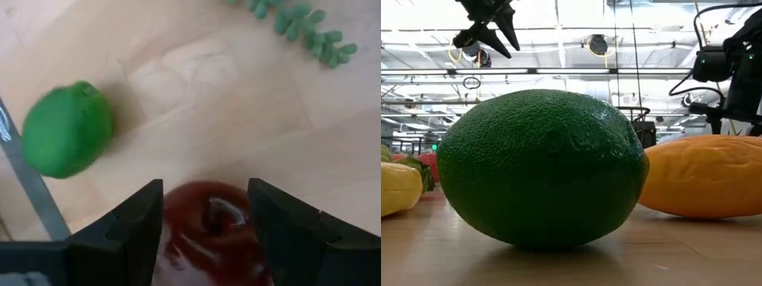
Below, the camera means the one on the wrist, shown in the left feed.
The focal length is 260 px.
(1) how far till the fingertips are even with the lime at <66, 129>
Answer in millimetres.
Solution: Approximately 41 mm.
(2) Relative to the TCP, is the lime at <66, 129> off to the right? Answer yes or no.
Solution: no
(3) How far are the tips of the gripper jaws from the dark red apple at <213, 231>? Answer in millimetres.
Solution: 21 mm, roughly.
